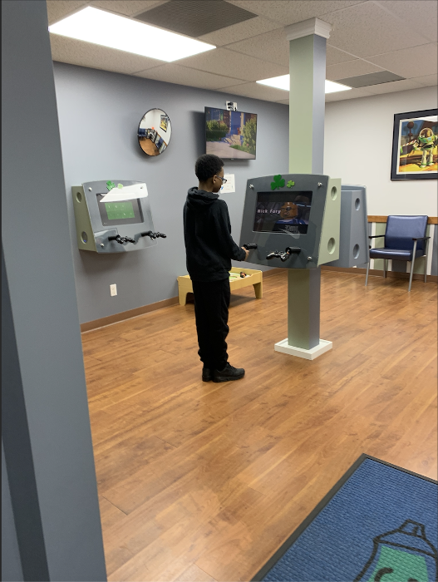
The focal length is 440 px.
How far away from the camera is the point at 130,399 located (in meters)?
2.21

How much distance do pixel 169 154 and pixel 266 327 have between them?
166 centimetres

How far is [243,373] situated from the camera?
2.41m

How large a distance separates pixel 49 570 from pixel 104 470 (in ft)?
3.04

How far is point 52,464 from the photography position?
76cm

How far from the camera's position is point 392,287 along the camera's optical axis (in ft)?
12.8

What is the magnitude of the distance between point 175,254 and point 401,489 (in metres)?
2.78

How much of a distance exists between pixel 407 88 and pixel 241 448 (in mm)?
3053

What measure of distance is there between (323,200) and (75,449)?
1.71 m

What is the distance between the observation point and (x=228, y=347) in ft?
9.39

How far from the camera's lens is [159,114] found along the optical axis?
3.49 m

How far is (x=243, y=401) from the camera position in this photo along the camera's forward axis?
7.06ft

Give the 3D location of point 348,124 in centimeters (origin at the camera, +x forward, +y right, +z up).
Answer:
(437, 128, 165)

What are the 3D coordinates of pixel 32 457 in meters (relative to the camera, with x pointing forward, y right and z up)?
(0.72, -0.30, -0.27)

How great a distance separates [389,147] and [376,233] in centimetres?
87

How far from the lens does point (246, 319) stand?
343cm

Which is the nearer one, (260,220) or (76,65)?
(260,220)

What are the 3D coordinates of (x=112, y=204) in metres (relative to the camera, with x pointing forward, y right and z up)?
(3.19, -0.77, 0.62)

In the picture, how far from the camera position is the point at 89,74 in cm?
306

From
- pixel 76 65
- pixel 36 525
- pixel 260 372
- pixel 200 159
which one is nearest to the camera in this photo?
pixel 36 525

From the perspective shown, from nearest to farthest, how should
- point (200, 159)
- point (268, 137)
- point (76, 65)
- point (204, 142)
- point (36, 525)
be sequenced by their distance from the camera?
point (36, 525) → point (200, 159) → point (76, 65) → point (204, 142) → point (268, 137)

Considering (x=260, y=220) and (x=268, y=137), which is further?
(x=268, y=137)

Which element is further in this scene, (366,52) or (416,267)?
(416,267)
